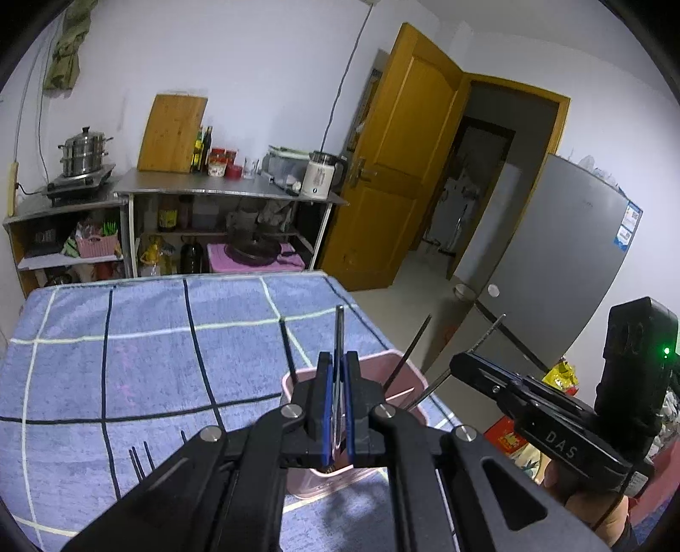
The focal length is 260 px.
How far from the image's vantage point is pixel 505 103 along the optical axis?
1.907 metres

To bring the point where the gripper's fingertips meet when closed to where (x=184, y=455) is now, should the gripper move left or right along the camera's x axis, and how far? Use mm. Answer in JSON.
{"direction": "left", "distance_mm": 42}

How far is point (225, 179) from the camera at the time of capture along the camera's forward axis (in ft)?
3.866

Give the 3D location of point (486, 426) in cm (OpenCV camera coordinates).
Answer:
(75.4, 67.4, 102.7)

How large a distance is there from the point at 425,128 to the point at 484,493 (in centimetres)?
187.2

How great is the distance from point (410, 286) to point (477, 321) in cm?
139.2

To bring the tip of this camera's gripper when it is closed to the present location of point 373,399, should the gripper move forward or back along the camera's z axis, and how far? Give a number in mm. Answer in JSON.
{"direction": "back", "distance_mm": 45}

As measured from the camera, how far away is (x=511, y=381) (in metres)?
0.124

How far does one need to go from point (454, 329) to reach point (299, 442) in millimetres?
2238

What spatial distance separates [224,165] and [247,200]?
11.84 inches

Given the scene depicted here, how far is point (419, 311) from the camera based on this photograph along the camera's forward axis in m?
2.110

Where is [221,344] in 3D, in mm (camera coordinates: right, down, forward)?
(-185, 85, 388)

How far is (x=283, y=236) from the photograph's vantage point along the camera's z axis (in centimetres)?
161.4

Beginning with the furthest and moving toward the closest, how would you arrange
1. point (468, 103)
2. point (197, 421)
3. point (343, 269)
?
point (468, 103)
point (343, 269)
point (197, 421)

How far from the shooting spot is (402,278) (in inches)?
100.56

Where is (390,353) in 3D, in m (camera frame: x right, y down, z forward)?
(0.063, 0.072, 0.292)

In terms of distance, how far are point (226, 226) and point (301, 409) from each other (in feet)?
5.038

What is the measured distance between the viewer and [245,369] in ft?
1.204

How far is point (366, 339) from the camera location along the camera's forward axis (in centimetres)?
50.5

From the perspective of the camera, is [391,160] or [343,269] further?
[343,269]

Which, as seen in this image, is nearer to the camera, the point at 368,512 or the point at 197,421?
the point at 368,512

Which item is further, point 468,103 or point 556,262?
point 468,103

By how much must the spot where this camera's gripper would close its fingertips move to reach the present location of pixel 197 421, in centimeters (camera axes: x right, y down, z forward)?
(-17.6, 13.0, 13.8)

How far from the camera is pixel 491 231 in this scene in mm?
2467

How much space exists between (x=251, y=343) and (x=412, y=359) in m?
1.360

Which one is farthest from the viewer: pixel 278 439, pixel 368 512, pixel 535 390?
pixel 368 512

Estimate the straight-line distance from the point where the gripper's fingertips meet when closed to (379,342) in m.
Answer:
0.391
